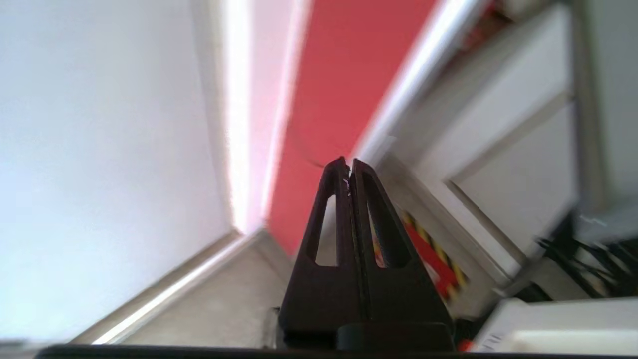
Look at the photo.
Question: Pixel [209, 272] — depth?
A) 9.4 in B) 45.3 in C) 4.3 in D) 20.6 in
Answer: B

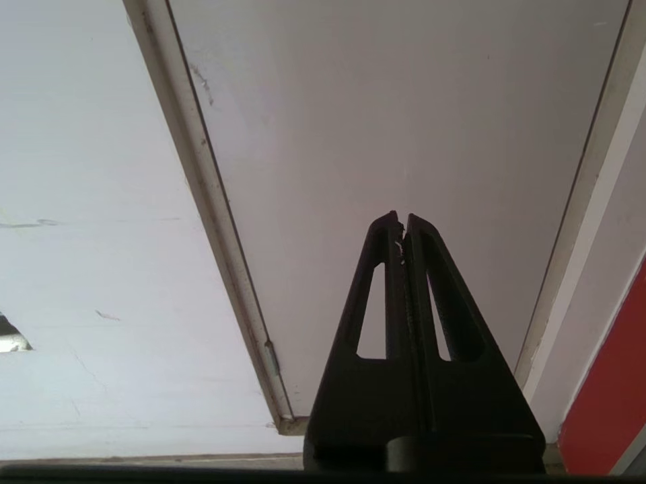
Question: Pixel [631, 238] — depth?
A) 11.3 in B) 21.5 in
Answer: B

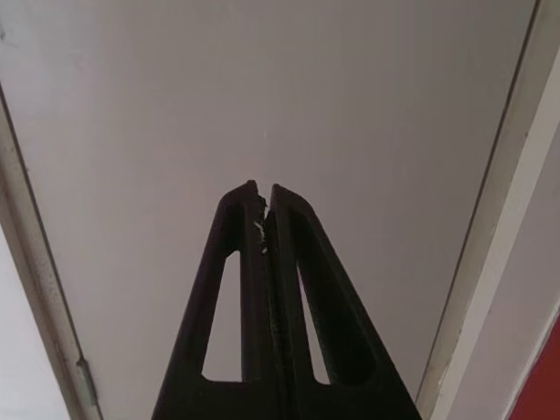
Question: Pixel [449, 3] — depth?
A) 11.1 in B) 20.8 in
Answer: B

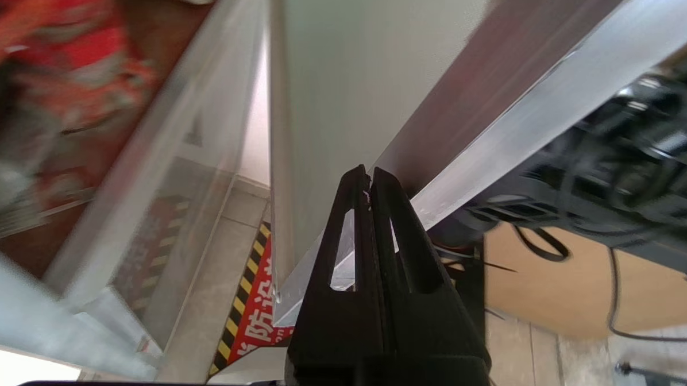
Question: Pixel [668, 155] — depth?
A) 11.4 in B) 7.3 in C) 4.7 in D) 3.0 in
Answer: A

